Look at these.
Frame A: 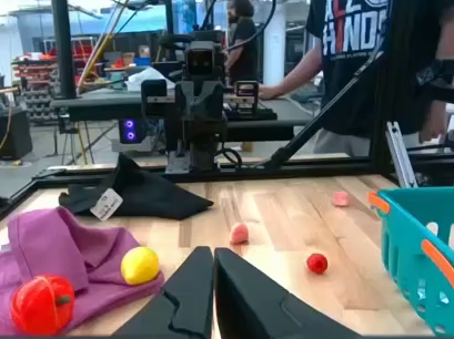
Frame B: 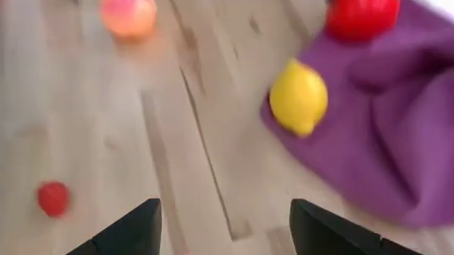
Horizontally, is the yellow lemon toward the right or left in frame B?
right
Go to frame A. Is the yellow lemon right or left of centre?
left
